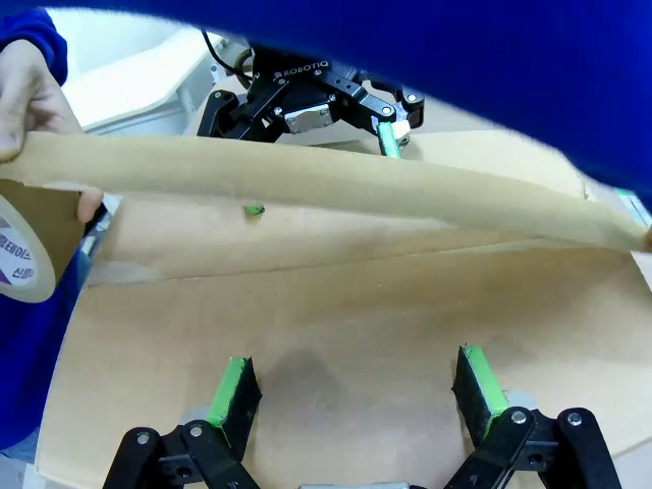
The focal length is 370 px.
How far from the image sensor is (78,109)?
2.634ft

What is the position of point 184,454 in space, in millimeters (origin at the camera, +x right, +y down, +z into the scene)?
(-37, 54, 82)

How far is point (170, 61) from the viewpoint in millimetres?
890

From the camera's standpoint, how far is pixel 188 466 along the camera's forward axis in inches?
3.23

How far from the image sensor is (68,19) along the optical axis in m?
1.222

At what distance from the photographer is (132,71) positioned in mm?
923

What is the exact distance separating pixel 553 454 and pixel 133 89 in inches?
39.81

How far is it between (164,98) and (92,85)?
532 millimetres

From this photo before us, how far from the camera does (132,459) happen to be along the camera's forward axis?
0.074m

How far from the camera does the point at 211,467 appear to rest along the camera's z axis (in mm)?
76

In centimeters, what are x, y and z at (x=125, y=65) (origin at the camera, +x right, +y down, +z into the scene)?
(-67.6, -62.1, 101.2)

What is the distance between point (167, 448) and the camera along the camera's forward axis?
0.085 m

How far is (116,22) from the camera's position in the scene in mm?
1441

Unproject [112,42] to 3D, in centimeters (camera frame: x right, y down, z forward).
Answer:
(-110.9, -107.7, 147.9)
